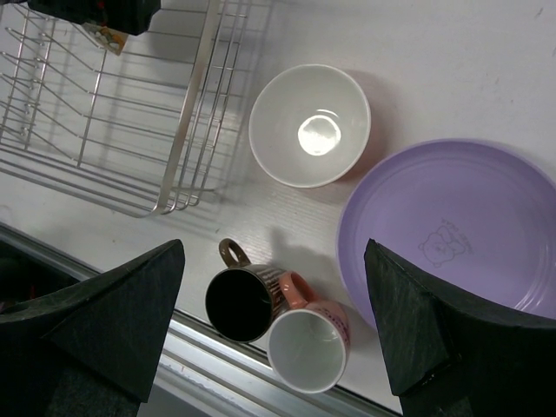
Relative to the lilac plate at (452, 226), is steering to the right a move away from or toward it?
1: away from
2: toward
2
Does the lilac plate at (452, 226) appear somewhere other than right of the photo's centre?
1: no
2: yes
1
